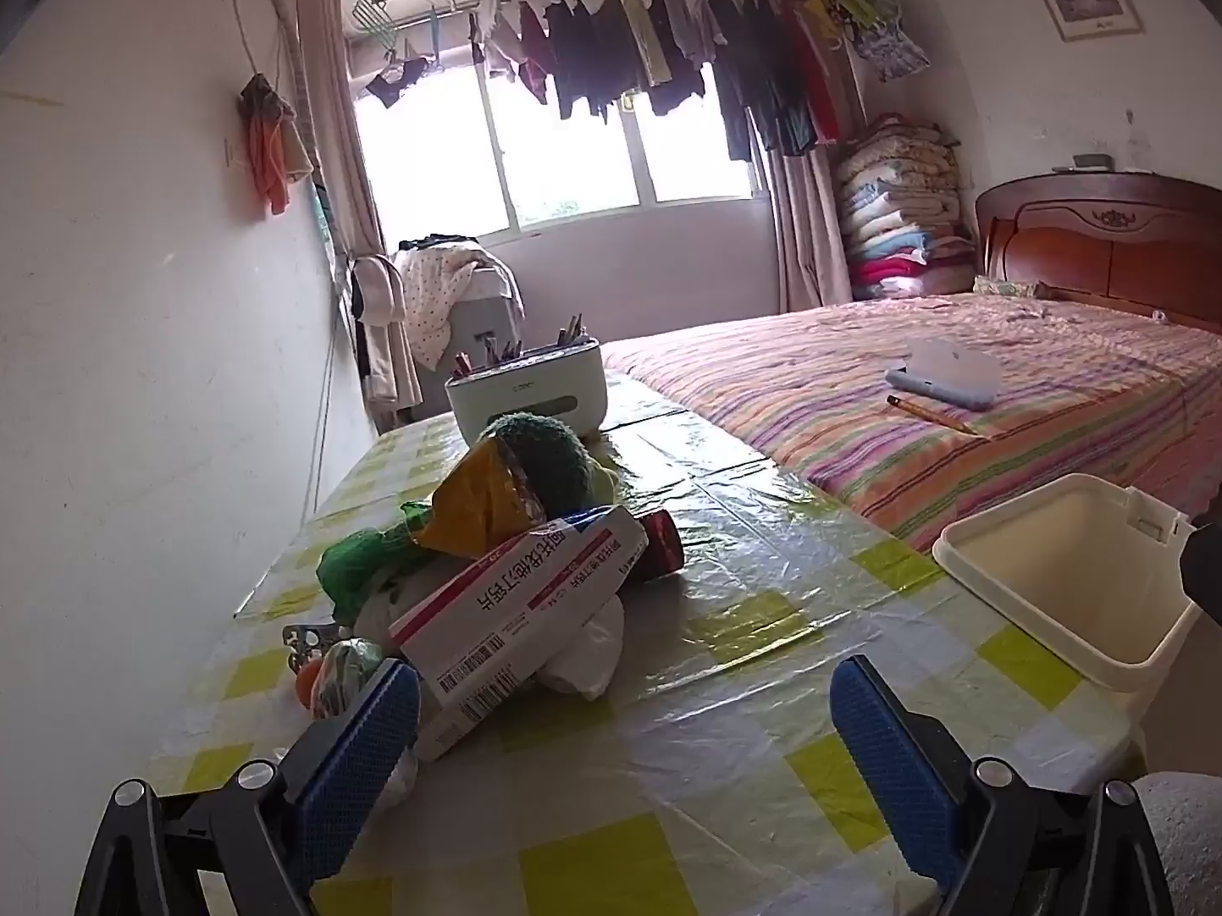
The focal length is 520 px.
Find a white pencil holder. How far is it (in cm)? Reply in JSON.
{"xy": [528, 387], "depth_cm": 60.4}
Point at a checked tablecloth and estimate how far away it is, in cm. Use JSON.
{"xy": [620, 882], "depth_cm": 15.5}
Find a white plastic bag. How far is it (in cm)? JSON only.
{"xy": [586, 653], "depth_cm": 24.9}
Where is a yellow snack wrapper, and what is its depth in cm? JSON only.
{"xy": [477, 501], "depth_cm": 27.9}
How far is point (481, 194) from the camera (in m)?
2.308
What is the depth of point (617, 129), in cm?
233.0
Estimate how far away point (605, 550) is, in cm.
24.3
